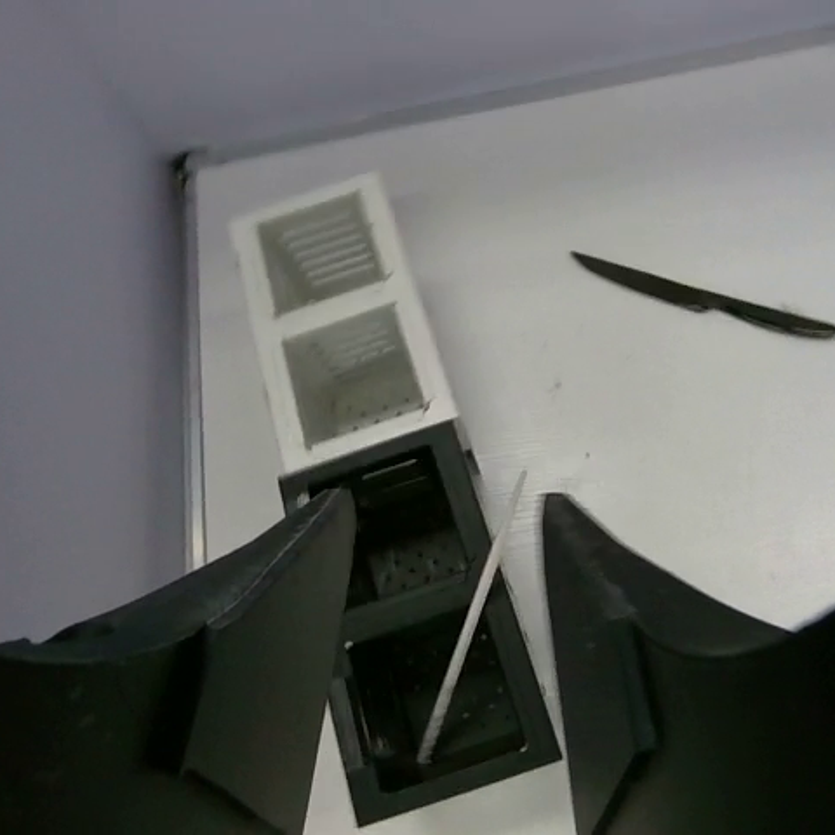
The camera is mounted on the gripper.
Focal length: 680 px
* **estimated width of the smaller white slotted caddy (inches):** 4.1
